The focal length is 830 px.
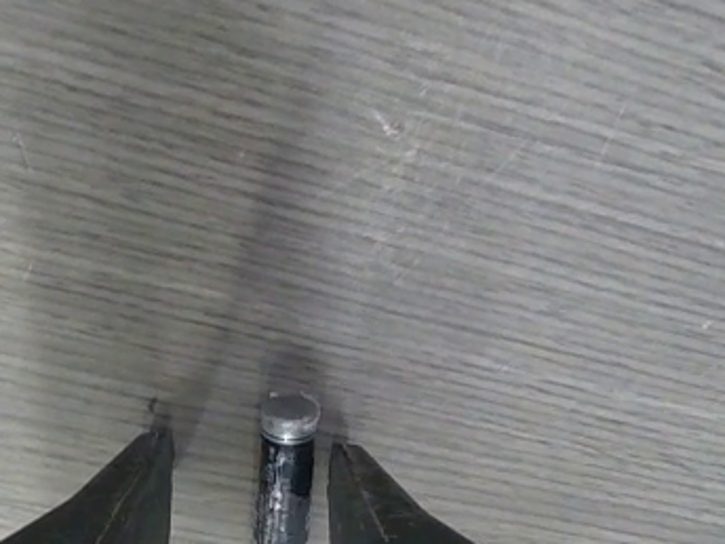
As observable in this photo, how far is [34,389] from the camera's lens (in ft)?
0.443

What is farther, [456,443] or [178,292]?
[456,443]

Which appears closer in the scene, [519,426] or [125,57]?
[125,57]

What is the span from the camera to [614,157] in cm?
13.9

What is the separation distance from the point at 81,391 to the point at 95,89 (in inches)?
2.01

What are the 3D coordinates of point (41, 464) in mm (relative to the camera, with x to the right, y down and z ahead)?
(-58, 35, 141)

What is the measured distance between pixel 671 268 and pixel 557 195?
26 mm

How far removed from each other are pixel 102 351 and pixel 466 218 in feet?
0.211

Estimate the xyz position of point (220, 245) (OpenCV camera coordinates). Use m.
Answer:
(-0.023, -0.004, 0.132)

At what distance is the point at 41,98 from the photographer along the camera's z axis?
119 mm

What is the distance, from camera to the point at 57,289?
0.130m

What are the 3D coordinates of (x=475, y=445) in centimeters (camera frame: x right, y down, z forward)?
(2.1, 3.3, 15.6)

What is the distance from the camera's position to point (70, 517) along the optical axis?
0.317ft

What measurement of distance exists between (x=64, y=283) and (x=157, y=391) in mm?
25

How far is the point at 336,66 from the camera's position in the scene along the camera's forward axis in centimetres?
12.5

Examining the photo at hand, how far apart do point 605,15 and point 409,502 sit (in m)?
0.077

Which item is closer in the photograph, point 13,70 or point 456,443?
point 13,70

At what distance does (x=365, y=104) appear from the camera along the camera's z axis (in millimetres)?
128

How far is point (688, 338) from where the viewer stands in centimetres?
15.6

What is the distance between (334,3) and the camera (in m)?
0.122
